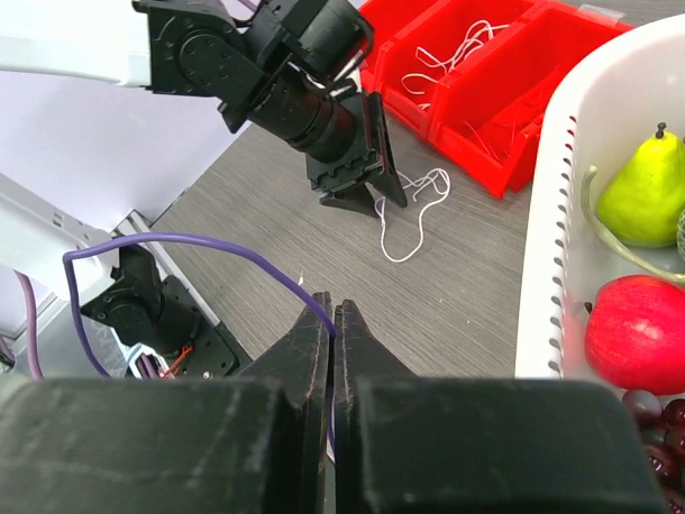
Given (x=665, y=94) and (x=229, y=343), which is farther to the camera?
(x=229, y=343)

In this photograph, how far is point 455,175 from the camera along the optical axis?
48.2 cm

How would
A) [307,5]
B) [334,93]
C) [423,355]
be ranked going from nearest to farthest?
1. [307,5]
2. [423,355]
3. [334,93]

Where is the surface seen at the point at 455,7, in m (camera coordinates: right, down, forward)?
(0.133, -0.296, 0.515)

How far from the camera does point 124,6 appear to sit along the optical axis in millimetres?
263

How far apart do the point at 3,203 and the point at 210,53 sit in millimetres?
203

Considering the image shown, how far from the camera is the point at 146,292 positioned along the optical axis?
437 millimetres

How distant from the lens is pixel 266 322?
0.49 metres

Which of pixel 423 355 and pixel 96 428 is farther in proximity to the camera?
pixel 423 355

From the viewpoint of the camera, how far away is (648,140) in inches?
11.91

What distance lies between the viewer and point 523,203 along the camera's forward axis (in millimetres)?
428

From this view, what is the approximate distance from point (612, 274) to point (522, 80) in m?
0.24

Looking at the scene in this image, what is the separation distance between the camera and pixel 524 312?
22.8 centimetres

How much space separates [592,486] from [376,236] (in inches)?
18.11

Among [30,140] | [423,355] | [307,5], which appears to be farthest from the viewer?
[30,140]

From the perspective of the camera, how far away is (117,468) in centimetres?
3.0

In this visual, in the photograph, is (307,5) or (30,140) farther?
(30,140)

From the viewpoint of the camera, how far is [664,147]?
29.5 cm

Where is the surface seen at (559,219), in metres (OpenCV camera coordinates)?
(0.122, -0.021, 0.246)

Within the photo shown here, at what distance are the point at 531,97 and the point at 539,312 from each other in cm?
34.9

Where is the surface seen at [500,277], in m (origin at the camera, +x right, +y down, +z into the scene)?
(0.144, 0.019, 0.402)

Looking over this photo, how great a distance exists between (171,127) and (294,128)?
443 mm

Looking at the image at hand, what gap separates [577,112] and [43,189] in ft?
2.29
